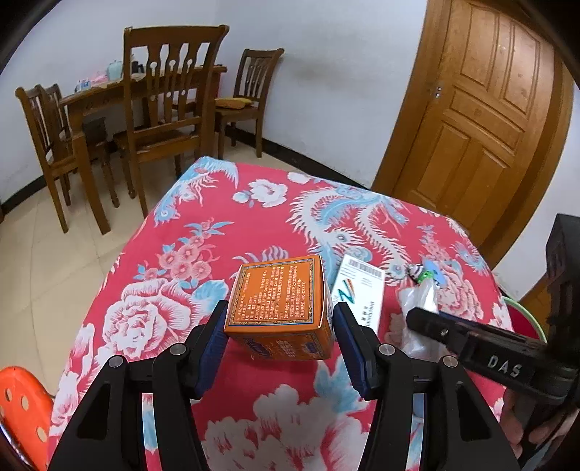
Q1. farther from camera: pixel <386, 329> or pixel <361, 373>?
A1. As for pixel <386, 329> and pixel <361, 373>, the farther away is pixel <386, 329>.

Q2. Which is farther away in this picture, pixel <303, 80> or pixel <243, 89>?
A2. Of the pair pixel <303, 80> and pixel <243, 89>, the one farther out is pixel <243, 89>.

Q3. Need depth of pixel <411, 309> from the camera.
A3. In camera coordinates, pixel <411, 309> has a depth of 5.8 in.

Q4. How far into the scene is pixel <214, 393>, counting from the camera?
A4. The distance from the camera to pixel <214, 393> is 5.1 in.

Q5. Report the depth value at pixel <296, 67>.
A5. Pixel <296, 67> has a depth from the camera of 47.7 in.

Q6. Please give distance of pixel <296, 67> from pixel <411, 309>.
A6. The 3D distance between pixel <296, 67> and pixel <411, 309> comes to 67.1 in.

